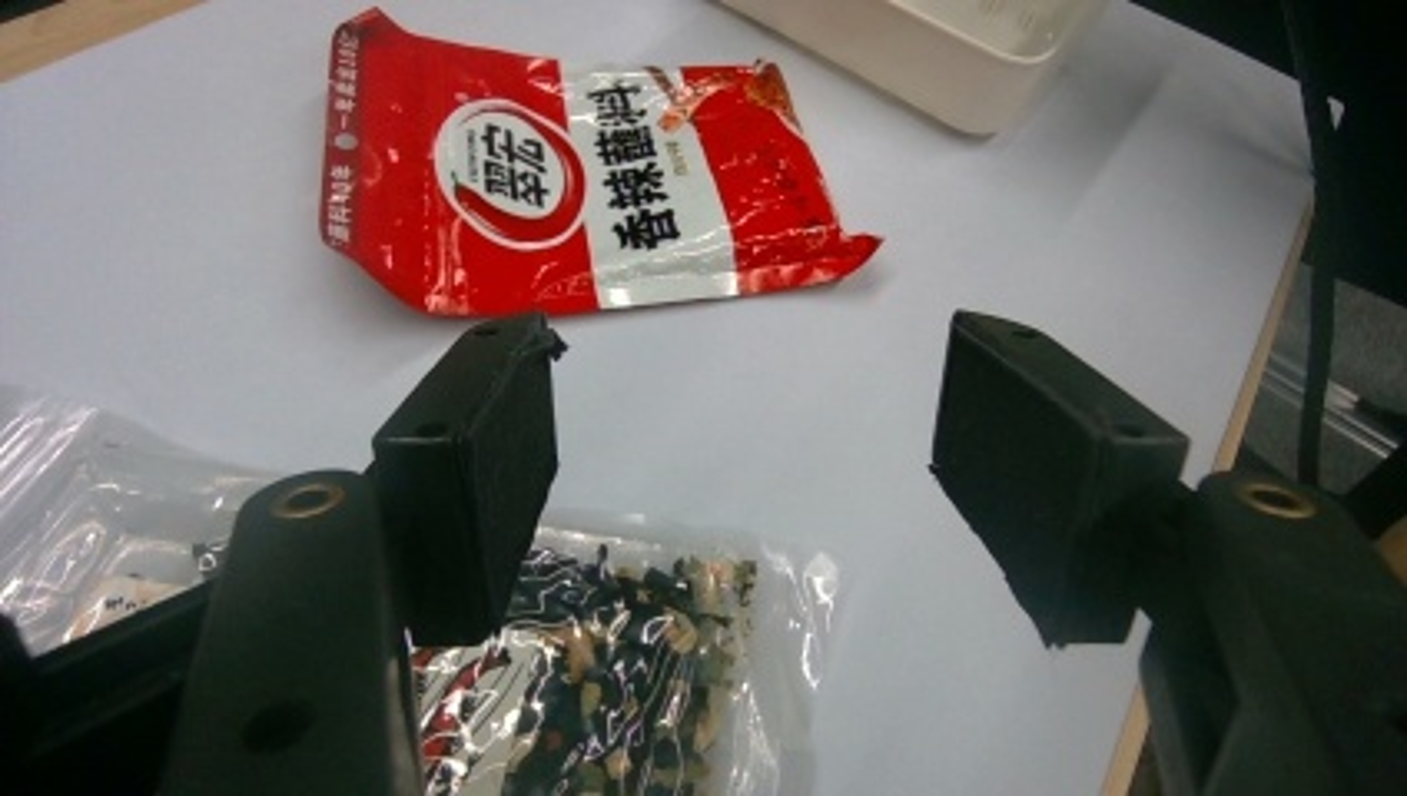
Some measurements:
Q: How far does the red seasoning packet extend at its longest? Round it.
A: 20 cm
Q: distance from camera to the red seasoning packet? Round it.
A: 31 cm
